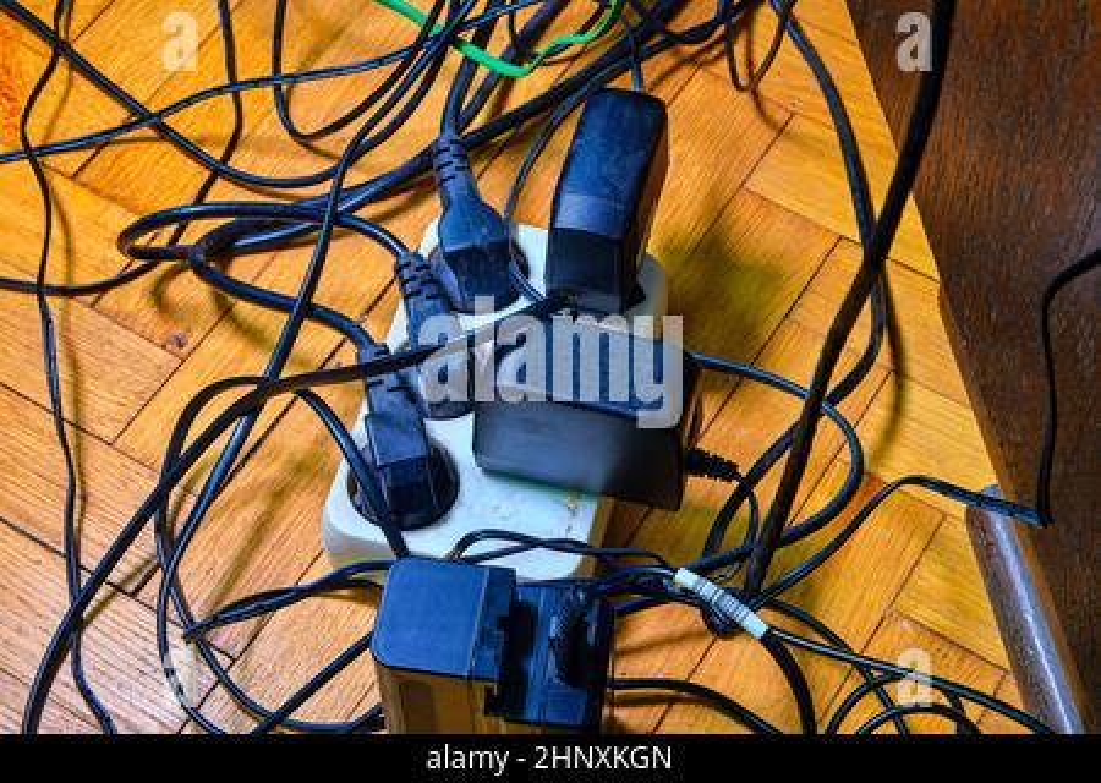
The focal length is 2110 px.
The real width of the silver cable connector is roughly 1.0 centimeters.
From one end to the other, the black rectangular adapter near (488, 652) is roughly 9.9 centimeters.
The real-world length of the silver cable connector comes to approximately 4.8 centimeters.
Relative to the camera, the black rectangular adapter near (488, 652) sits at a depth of 88.4 centimeters.
